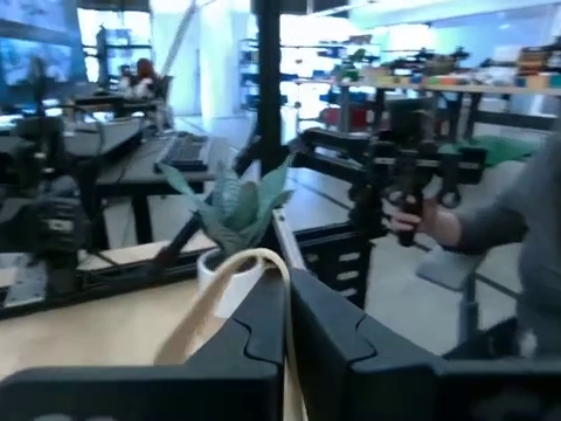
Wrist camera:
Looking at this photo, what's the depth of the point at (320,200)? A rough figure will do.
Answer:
344 centimetres or so.
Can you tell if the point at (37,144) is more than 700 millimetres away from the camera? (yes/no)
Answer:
no
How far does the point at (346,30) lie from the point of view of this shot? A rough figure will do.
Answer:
484 centimetres or so.
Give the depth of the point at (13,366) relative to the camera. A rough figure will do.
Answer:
It's about 44 centimetres away.
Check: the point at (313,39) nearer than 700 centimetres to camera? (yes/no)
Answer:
yes
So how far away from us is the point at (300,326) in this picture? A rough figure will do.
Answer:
It's about 9 centimetres away.
